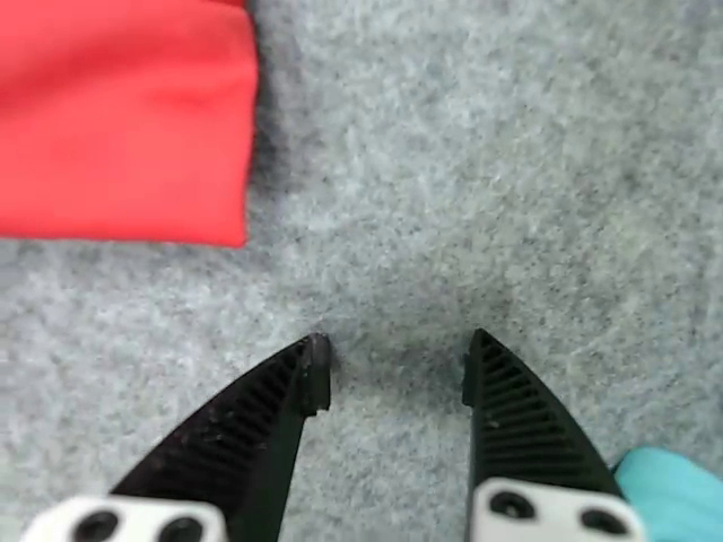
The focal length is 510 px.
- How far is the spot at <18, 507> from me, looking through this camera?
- 159 millimeters
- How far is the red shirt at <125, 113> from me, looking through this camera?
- 110 millimeters
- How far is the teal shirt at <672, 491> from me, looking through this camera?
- 142 millimeters
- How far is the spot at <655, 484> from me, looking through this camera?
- 144 millimeters
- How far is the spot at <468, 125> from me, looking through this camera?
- 125 millimeters
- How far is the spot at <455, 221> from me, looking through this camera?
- 132 millimeters
